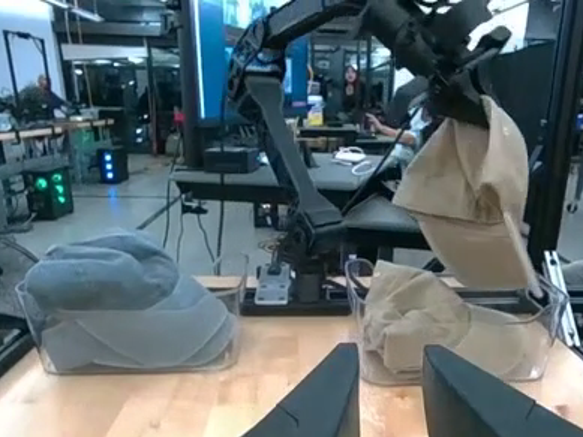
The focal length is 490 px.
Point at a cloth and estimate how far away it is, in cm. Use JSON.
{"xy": [123, 315], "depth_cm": 55.5}
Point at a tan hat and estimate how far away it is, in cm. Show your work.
Location: (417, 316)
Edge pixels: (363, 318), (544, 359)
Size in the image = sqrt((544 - 363)^2 + (359 - 318)^2) = 186 px
True size: about 22.6 cm
Distance from the camera = focal length * true size / size in the image = 490 * 22.6 / 186 = 59.5 cm
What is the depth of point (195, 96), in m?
1.060
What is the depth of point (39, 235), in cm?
396.6
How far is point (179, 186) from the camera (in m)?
1.168
